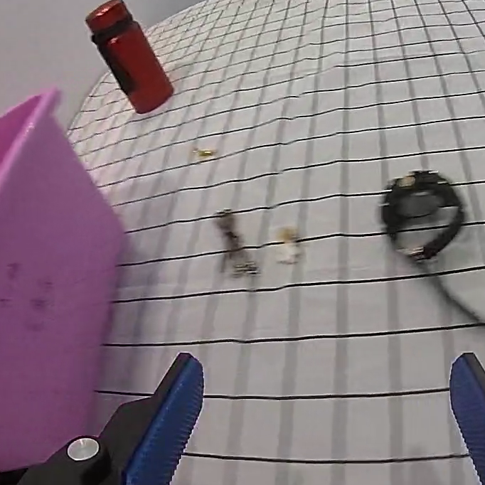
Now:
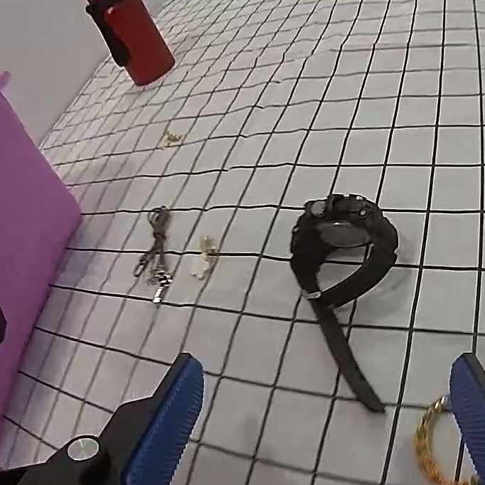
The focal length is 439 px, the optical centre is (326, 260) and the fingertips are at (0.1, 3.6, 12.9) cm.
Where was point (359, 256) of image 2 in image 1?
[438, 220]
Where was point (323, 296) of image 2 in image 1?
[424, 252]
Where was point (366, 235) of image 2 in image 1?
[439, 202]
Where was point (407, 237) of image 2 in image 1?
[463, 203]
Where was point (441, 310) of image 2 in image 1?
out of view
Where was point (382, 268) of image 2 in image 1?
[457, 226]
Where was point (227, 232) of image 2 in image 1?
[302, 221]
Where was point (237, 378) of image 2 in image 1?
[356, 334]
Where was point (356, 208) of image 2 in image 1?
[433, 180]
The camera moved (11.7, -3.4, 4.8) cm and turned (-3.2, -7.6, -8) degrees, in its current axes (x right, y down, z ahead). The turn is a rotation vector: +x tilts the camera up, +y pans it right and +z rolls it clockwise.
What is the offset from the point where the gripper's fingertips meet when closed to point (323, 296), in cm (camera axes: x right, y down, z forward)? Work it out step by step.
In image 1: (424, 252)
Lens distortion: small
With the camera's turn undone = (424, 252) rotated by (3.2, 7.6, 8) degrees = (489, 245)
Disparity in x = 489 - 323 = 166 px
Pixels from centre = 489 - 326 = 163 px
Depth = (focal length * move right - pixels from centre * move ahead) / disparity = (439 * 11.7 - 163 * 4.8) / 166 = (5136.3 - 782.4) / 166 = 4353.9 / 166 = 26.2 cm
Right of the camera = (x - centre x) * depth / focal length = (323 - 326) * 26.2 / 439 = -0.2 cm
Down from the camera = (y - centre y) * depth / focal length = (296 - 260) * 26.2 / 439 = 2.1 cm
Offset = (right, down, depth) - fingertips = (-0.2, 2.1, 26.2) - (0.1, 3.6, 12.9) = (-0.3, -1.5, 13.3) cm
If I closed now, would that point be between the fingertips? no
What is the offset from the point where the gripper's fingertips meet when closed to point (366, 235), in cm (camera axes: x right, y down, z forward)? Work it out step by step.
In image 1: (439, 202)
Lens distortion: small
With the camera's turn undone = (439, 202) rotated by (3.2, 7.6, 8) degrees = (514, 195)
Disparity in x = 514 - 366 = 148 px
Pixels from centre = 514 - 326 = 188 px
Depth = (focal length * move right - pixels from centre * move ahead) / disparity = (439 * 11.7 - 188 * 4.8) / 148 = (5136.3 - 902.4) / 148 = 4233.9 / 148 = 28.6 cm
Right of the camera = (x - centre x) * depth / focal length = (366 - 326) * 28.6 / 439 = 2.6 cm
Down from the camera = (y - centre y) * depth / focal length = (235 - 260) * 28.6 / 439 = -1.6 cm
Offset = (right, down, depth) - fingertips = (2.6, -1.6, 28.6) - (0.1, 3.6, 12.9) = (2.5, -5.2, 15.7) cm
If I closed now, would that point be between the fingertips? no
